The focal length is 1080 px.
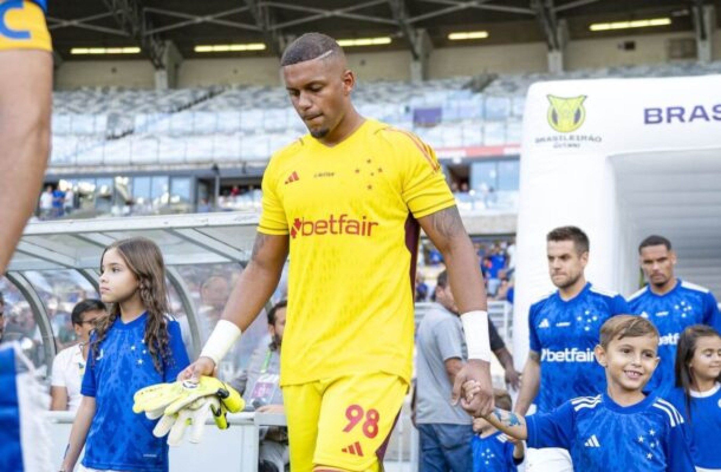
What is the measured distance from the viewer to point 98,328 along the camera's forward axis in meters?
4.89

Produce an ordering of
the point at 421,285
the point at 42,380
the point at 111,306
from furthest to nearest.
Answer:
the point at 421,285, the point at 42,380, the point at 111,306

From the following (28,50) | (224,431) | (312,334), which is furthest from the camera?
(224,431)

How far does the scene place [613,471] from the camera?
4.51m

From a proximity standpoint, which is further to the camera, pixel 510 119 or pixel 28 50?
pixel 510 119

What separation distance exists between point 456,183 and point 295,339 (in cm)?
3390

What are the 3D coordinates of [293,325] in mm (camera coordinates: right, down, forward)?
(-223, 300, 3607)

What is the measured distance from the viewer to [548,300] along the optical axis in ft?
20.1

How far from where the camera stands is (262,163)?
3809 centimetres

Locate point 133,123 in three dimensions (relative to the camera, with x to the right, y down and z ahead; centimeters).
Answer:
(-887, -442, 4212)

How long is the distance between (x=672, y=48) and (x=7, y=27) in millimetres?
43918

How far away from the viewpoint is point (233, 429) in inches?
241

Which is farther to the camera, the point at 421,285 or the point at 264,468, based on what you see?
the point at 421,285

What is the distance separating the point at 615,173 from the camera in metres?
8.68

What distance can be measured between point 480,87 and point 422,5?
182 inches

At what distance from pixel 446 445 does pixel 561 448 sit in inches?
101

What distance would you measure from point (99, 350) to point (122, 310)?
0.21 m

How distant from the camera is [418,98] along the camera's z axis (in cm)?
4069

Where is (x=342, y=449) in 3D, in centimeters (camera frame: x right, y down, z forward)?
(-6, 64, 325)

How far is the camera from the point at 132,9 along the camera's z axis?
45531 millimetres

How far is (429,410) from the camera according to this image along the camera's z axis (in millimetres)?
7387

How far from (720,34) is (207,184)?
2107cm

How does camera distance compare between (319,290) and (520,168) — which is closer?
(319,290)
